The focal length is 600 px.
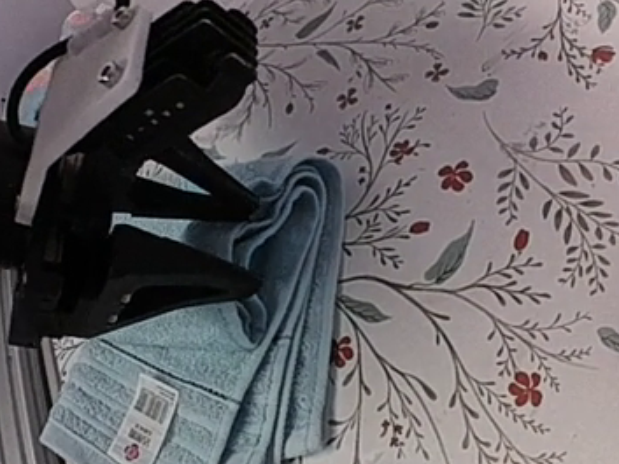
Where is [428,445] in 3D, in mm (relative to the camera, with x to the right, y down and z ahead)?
(46, 83, 220)

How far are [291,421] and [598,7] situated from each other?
25.0 centimetres

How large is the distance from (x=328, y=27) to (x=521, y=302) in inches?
9.12

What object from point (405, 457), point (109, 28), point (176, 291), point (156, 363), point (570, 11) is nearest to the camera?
point (109, 28)

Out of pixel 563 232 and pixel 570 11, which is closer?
pixel 563 232

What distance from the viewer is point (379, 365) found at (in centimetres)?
24.9

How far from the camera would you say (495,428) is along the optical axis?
0.682ft

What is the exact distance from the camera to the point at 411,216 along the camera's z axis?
27.3 cm

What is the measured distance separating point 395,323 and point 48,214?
0.485 ft

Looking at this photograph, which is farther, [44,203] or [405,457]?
[405,457]

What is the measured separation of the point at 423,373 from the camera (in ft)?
0.771

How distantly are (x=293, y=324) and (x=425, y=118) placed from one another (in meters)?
0.122

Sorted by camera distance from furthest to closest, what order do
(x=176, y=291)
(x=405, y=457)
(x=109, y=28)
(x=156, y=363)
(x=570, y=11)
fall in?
(x=156, y=363) > (x=570, y=11) > (x=176, y=291) > (x=405, y=457) > (x=109, y=28)

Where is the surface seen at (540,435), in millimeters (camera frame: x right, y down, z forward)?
(84, 73, 197)

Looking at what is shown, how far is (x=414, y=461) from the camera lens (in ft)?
0.722

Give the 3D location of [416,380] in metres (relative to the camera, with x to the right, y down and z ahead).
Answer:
(0.043, 0.060, 0.235)

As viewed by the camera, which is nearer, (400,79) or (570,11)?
(570,11)

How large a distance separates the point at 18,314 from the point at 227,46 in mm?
120

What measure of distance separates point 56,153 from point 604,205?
0.674 feet

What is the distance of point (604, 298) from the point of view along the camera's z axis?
20.5cm

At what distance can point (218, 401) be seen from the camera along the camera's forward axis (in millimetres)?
276

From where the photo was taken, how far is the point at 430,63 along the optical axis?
0.309 metres

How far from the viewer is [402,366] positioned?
242 millimetres
